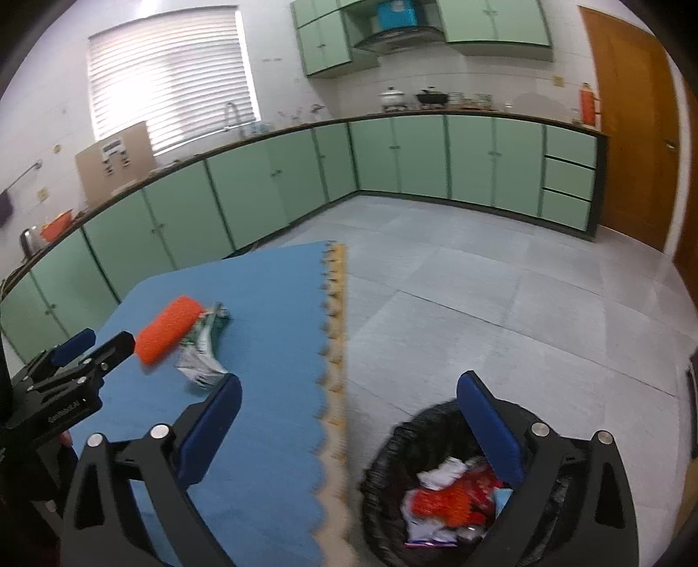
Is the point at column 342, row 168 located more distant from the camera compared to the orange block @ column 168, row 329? Yes.
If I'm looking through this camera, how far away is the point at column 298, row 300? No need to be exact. About 35 cm.
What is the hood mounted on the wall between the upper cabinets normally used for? It is used to draw away smoke and steam from cooking.
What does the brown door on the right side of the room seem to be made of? It seems to be made of wood.
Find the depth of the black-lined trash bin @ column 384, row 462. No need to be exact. About 35 cm.
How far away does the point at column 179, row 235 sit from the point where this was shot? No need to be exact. About 134 cm.
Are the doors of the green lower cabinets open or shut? The green lower cabinet doors are shut.
